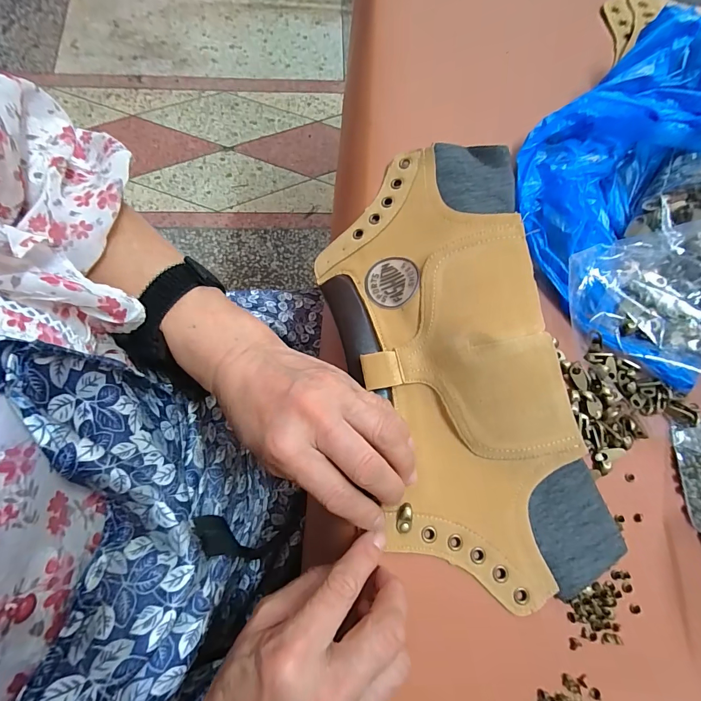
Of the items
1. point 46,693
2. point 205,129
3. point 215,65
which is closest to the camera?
point 46,693

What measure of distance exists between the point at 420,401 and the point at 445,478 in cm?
5.2

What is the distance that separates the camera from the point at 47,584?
6.14 inches

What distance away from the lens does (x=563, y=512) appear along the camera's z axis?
0.753 ft

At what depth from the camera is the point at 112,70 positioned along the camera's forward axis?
1.423m

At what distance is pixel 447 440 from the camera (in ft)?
0.789

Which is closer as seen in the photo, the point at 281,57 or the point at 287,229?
the point at 287,229

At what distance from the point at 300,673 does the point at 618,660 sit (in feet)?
0.639

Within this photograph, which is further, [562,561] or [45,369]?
[562,561]

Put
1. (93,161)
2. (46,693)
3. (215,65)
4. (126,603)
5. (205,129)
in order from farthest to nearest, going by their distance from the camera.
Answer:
(215,65) → (205,129) → (93,161) → (126,603) → (46,693)

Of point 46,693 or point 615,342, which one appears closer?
point 46,693

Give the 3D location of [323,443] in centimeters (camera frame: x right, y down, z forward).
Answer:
(-1.4, 4.7, 18.7)

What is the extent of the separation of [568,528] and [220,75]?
1828 mm

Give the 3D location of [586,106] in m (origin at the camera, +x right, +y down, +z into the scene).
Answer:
(0.175, -0.180, 0.270)

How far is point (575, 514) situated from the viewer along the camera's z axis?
22.9 cm

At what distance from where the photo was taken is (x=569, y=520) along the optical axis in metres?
0.229

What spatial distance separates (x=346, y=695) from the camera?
158 mm

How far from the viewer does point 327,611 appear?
0.582 ft

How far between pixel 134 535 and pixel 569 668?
259mm

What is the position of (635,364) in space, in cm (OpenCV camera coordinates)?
(19.8, 1.0, 25.4)

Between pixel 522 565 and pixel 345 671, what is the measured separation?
12.5 centimetres

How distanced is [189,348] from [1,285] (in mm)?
87

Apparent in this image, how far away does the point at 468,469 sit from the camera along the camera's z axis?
237 mm
